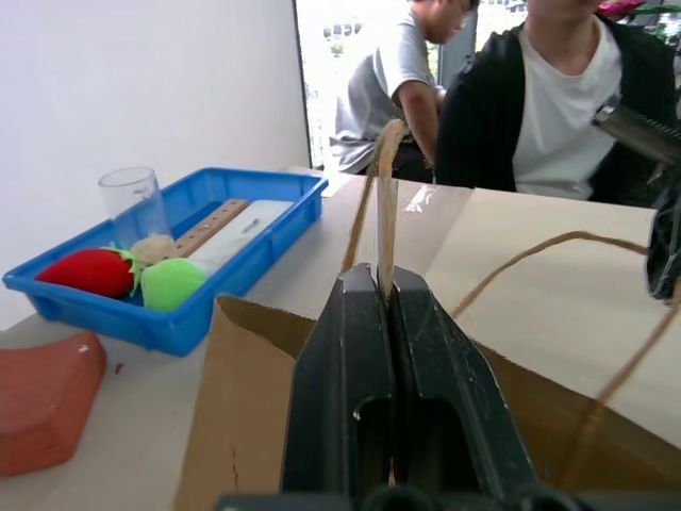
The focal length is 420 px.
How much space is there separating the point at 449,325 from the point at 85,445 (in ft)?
1.232

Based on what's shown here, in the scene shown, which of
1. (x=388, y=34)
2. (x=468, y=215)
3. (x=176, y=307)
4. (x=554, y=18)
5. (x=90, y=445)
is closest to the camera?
(x=90, y=445)

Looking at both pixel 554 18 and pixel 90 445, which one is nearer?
pixel 90 445

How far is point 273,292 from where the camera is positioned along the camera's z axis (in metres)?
0.495

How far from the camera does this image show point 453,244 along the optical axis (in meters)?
0.564

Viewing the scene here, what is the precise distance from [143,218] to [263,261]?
0.486 feet

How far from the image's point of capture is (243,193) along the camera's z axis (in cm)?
69.1

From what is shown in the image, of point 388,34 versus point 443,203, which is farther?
point 388,34

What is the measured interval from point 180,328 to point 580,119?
34.74 inches

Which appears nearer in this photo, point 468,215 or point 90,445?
point 90,445

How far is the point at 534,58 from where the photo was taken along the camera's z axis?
2.751 ft

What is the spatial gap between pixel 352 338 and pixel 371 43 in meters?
1.422

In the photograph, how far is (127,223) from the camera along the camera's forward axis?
49.2cm

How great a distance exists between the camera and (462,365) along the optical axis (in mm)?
65

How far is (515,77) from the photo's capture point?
84.8 centimetres

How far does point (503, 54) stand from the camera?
2.795ft

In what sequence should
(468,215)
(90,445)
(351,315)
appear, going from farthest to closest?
(468,215), (90,445), (351,315)

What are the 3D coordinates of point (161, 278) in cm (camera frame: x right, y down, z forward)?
(-18.4, 2.2, 42.9)

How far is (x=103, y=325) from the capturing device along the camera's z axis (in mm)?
424

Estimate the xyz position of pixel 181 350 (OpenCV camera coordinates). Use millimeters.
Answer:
(-152, 90, 401)

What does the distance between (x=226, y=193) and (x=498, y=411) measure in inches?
26.68

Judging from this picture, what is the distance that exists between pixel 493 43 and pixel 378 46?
1.638 feet

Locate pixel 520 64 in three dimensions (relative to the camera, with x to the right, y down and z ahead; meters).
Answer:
(0.368, -0.393, 0.844)
